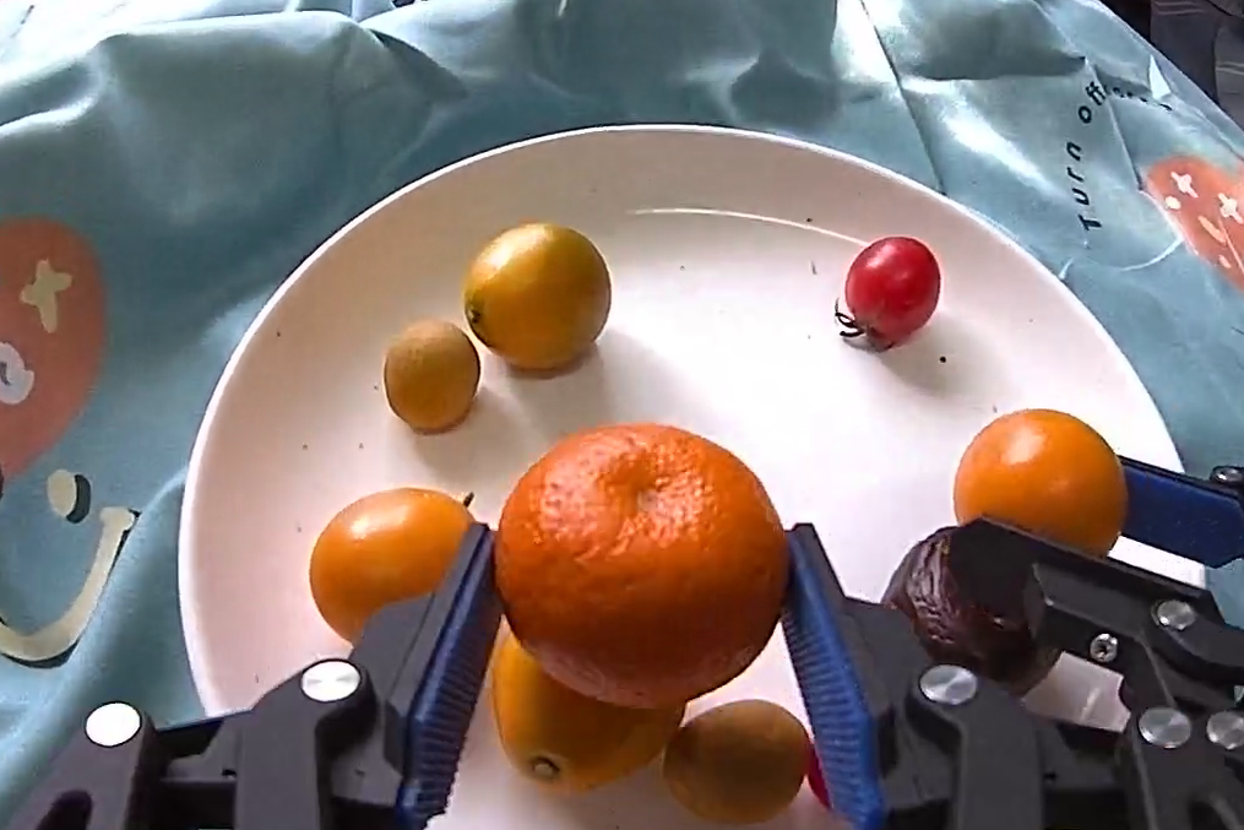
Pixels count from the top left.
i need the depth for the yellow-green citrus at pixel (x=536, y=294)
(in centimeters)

Its depth is about 19.0 centimeters.

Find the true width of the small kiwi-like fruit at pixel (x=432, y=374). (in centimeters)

It's about 2.5 centimeters across.

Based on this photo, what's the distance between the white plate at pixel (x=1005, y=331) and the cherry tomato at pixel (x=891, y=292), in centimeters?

Just about 4.6 centimeters.

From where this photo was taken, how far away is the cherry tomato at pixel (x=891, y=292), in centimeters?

Depth: 21.4 centimeters.

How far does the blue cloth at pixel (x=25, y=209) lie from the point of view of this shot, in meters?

Roughly 0.172 meters.

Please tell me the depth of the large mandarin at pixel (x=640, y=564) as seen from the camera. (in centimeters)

I'd estimate 9.8 centimeters.

